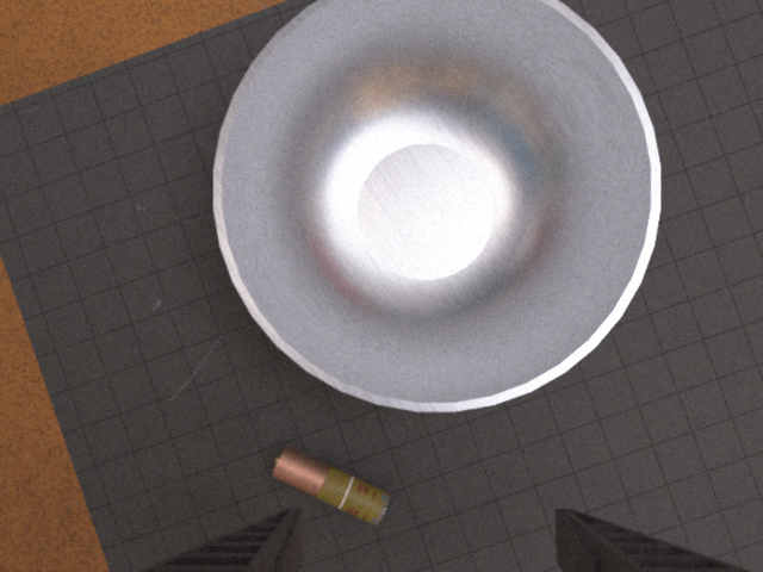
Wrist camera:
Break down the path from the hand to the bowl @ 436,196 into its three gripper-frame parts. [meters] Leave out the unit. Count right and up and forward as positive.

(0.008, 0.118, 0.064)

Break down the path from the hand to point 125,299 into its three gripper-frame parts. [meters] Leave out the unit. Use signs: + is right and up and forward.

(-0.133, 0.072, 0.069)

Break down the path from the hand to point 213,371 into its three gripper-frame parts. [meters] Leave out the unit. Count right and up and forward as positive.

(-0.092, 0.040, 0.069)

Break down the path from the hand to point 243,316 into its three gripper-frame parts. [meters] Leave out the unit. Use signs: + is right and up and forward.

(-0.079, 0.065, 0.069)

I want to know how far the battery @ 330,485 is from the camera. [meters] Leave out the unit.

0.211

